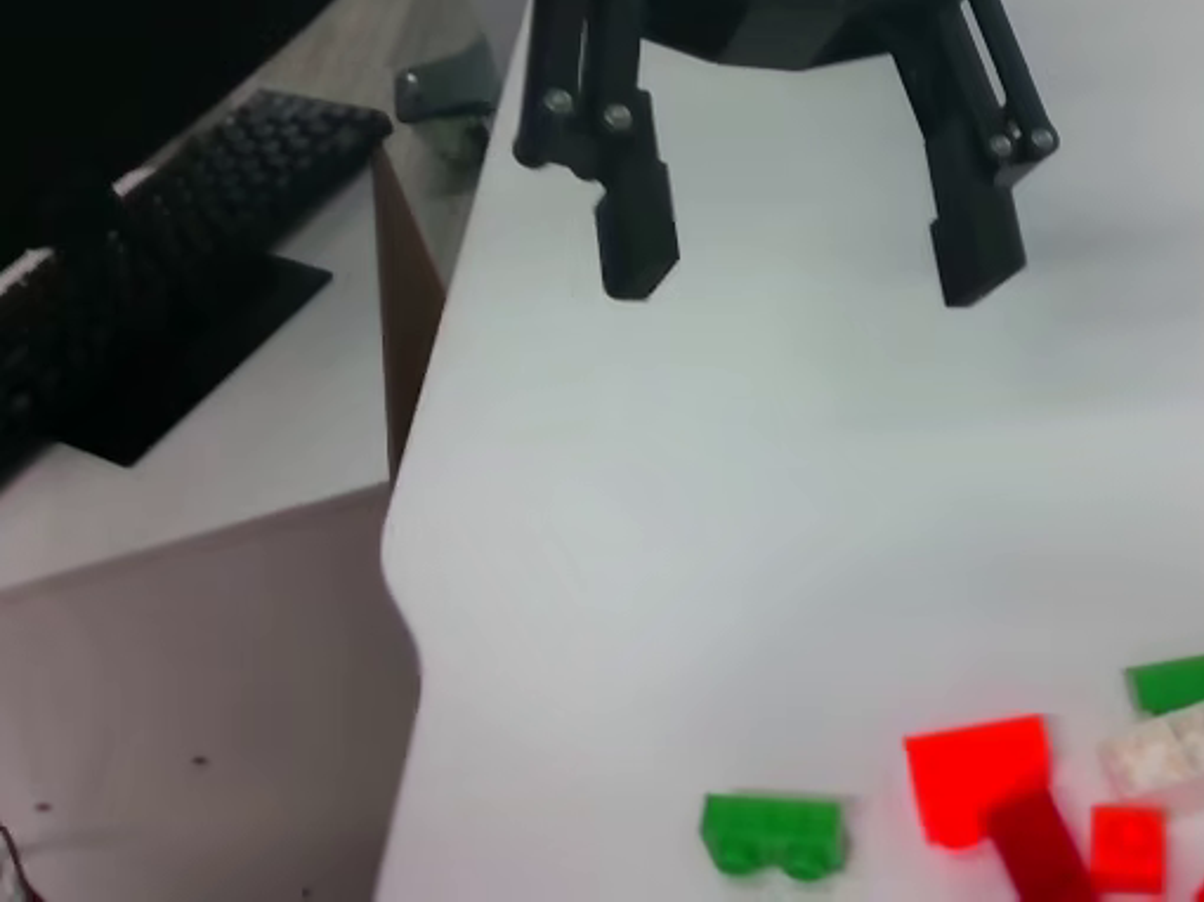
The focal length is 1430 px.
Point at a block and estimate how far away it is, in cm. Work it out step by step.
Position in the image: (1108, 818)
Edges: (1091, 851), (1165, 851)
Span in the image = 1165 - 1091 = 74 px
Actual span ~ 1.5 cm
Distance = focal length * actual span / span in the image = 1430 * 1.5 / 74 = 29.0 cm
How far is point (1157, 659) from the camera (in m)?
0.35
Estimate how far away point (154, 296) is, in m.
0.84
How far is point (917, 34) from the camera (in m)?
0.30
